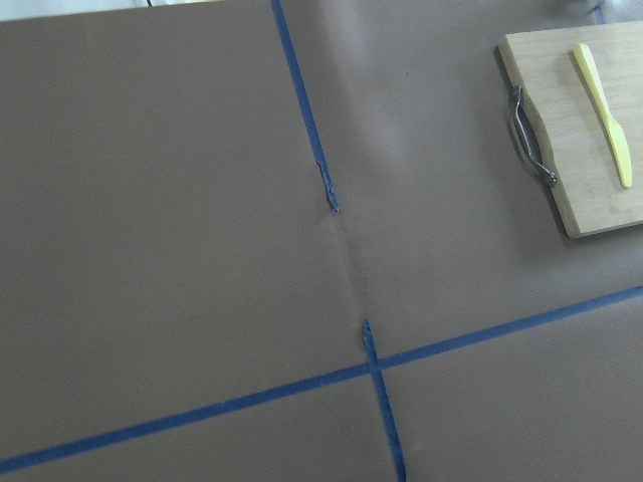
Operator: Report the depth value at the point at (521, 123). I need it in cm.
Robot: ~50.6 cm
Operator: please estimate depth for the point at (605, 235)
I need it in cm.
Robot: ~49.2 cm
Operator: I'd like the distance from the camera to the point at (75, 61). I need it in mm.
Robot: ~434 mm
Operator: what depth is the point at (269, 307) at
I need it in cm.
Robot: ~40.8 cm
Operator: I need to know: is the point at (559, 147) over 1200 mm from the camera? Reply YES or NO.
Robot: NO
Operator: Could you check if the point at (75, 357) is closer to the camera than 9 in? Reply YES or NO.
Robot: NO
